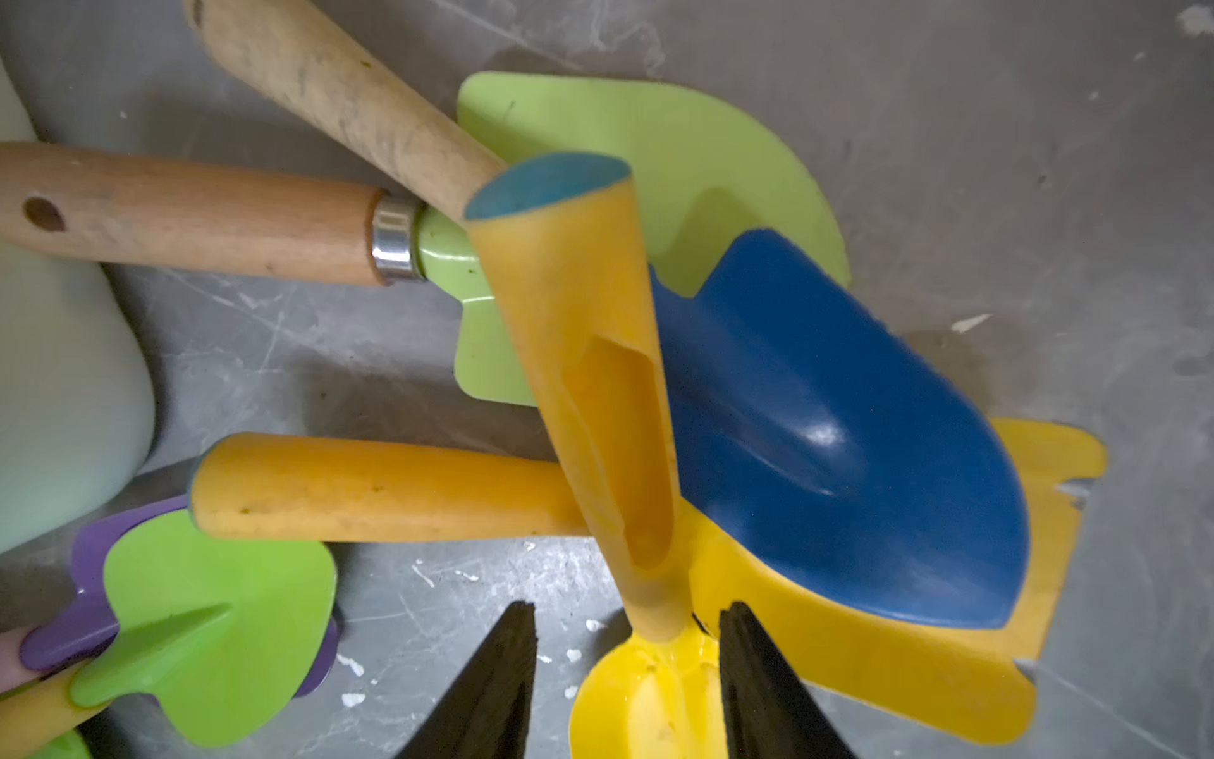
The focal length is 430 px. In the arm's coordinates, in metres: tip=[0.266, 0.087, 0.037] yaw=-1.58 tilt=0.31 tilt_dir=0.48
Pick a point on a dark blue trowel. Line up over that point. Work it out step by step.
Dark blue trowel: pixel (839, 427)
Where the gripper would land: (619, 608)
Offset right in the picture ≈ 0.047 m
Offset up in the picture ≈ 0.041 m
Picture right, in the arm's axes = (cos(yaw), sin(yaw)) = (cos(-1.58), sin(-1.58)) = (-0.009, -1.000)
Picture up, in the arm's axes = (-sin(yaw), cos(yaw)) = (1.000, -0.009)
Move = offset right · picture right + offset up · picture up = 0.047 · (-0.009, -1.000) + 0.041 · (1.000, -0.009) = (0.041, -0.047) m
Target = tip + move = (0.266, 0.087) + (0.041, -0.047) = (0.307, 0.040) m
Length of the move = √(0.041² + (-0.047)²) = 0.062 m
Lined up to begin with (within 0.02 m)? 0.062 ≥ 0.02, so no
